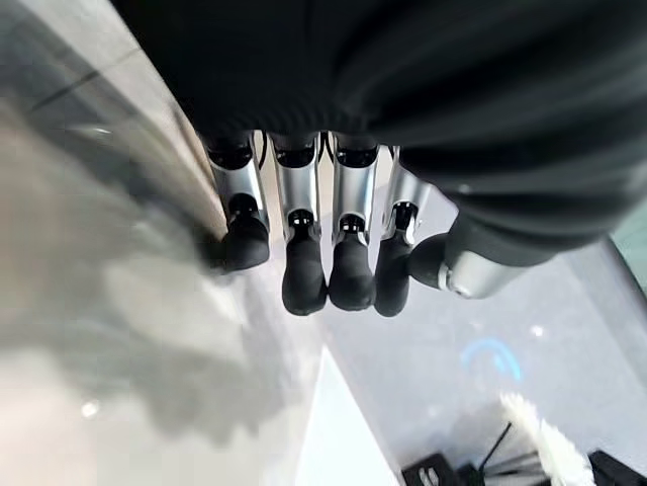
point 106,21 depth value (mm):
111
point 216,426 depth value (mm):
86
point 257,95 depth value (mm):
69
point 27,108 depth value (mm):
63
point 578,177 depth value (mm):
54
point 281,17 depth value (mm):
50
